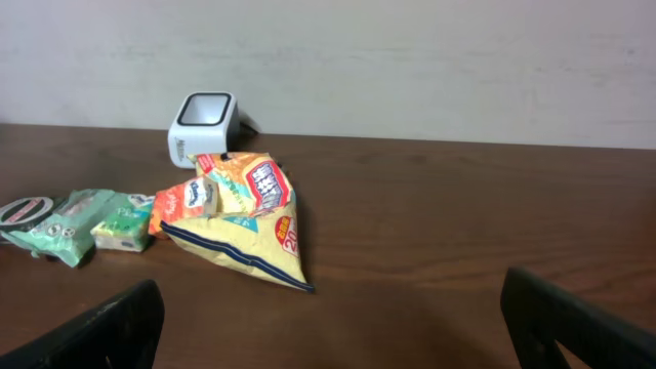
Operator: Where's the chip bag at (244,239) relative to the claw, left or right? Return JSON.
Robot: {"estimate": "left"}
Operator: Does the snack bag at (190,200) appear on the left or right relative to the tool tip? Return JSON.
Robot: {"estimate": "left"}
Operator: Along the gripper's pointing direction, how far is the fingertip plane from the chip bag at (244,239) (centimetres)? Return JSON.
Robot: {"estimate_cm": 16.1}
